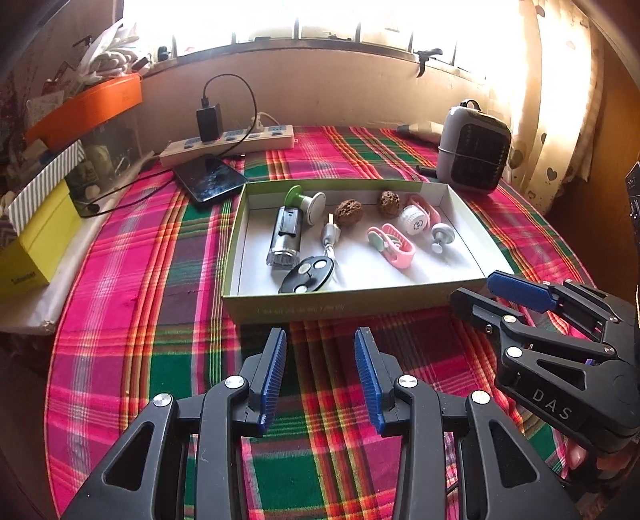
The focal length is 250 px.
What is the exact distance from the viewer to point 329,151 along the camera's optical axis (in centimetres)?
39.3

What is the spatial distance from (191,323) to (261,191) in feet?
0.49

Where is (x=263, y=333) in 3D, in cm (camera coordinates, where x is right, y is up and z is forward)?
(-4.1, -4.5, 17.2)

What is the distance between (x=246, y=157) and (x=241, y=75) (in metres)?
0.25

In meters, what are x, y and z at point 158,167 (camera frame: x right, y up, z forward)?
(-0.313, 0.203, 0.371)

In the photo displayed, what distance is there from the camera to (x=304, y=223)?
24.7cm

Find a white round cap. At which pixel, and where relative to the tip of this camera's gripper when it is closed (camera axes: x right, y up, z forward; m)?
[414,220], offset (0.094, 0.086, 0.098)

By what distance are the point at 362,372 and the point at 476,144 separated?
0.35 m

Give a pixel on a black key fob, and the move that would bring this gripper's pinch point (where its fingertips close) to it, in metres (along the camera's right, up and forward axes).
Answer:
(307, 274), offset (-0.009, 0.033, 0.050)

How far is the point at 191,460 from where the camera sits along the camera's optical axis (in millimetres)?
106

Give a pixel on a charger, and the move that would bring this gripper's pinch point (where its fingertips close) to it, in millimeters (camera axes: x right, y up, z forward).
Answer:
(209, 123), offset (-194, 298, 215)

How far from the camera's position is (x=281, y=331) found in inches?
4.44

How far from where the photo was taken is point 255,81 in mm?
413

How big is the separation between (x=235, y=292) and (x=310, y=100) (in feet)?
1.67

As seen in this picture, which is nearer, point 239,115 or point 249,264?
point 249,264

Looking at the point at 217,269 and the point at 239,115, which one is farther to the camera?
the point at 239,115

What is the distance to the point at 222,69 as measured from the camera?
37.2 centimetres

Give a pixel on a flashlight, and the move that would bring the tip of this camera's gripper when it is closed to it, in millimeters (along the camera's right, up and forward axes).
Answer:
(284, 236), offset (-29, 64, 74)

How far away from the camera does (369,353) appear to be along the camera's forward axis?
0.10 m

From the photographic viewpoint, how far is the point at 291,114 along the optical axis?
490mm

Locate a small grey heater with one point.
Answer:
[474, 152]

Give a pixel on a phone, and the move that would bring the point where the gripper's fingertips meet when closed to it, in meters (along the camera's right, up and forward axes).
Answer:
(210,177), offset (-0.153, 0.168, 0.174)

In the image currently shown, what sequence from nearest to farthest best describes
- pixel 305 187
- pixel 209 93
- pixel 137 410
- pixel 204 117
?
1. pixel 137 410
2. pixel 305 187
3. pixel 204 117
4. pixel 209 93
